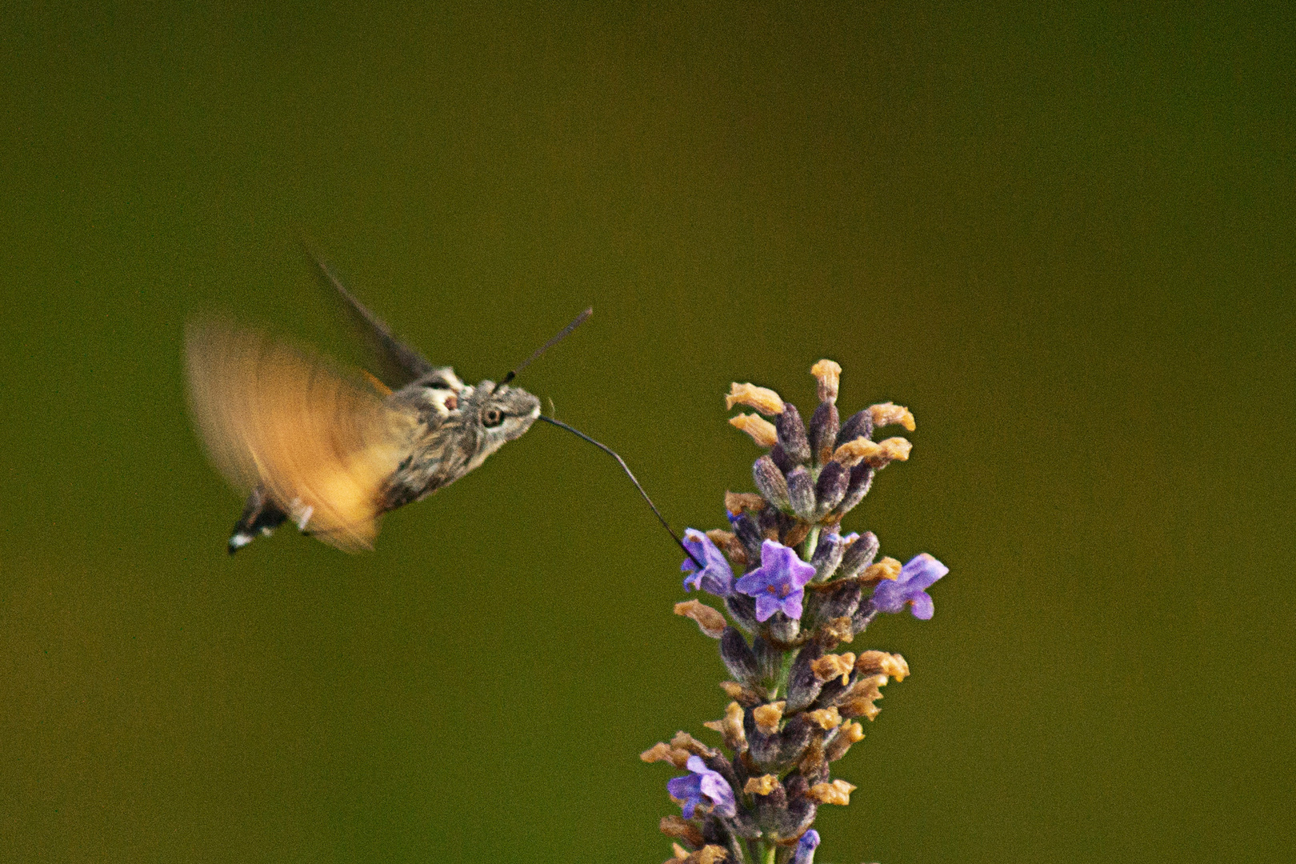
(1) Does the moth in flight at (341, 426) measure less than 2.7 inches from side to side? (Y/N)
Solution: Y
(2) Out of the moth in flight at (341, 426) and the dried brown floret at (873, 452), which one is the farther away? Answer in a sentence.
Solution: The moth in flight sits farther back.
